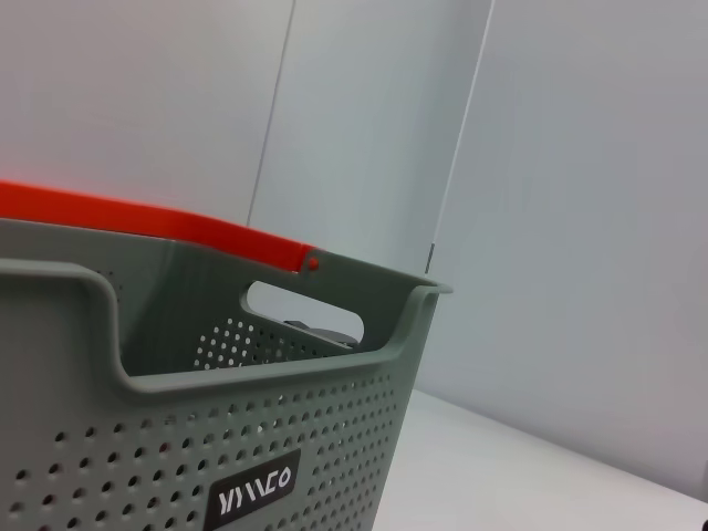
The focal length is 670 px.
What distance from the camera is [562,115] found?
2.814 ft

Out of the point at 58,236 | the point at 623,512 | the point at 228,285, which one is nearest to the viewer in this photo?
the point at 58,236

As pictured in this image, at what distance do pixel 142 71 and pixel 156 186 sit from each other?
3.40 inches

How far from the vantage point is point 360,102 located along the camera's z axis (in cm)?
72.7

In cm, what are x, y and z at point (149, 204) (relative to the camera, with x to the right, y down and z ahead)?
(-15.3, -5.1, 52.5)

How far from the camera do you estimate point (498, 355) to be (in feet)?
2.934

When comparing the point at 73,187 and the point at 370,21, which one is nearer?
the point at 73,187

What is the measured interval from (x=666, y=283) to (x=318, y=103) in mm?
461

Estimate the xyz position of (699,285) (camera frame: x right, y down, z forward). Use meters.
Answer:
(0.405, 0.018, 0.783)

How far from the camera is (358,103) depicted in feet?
2.379

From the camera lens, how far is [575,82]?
2.790ft

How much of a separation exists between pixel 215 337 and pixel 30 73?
0.225 m

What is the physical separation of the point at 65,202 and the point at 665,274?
66.1 cm

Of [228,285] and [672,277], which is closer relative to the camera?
[228,285]

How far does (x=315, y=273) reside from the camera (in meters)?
0.493

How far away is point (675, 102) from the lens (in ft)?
2.613

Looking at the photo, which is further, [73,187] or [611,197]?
[611,197]

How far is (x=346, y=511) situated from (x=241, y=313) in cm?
19.9

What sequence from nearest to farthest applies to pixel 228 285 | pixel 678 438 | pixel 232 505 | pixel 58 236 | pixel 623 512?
pixel 232 505, pixel 58 236, pixel 228 285, pixel 623 512, pixel 678 438

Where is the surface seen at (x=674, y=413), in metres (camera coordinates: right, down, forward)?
(0.381, 0.167, 0.794)

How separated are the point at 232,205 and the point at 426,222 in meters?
0.376

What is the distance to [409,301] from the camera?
1.198 ft

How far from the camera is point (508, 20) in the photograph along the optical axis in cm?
89.2
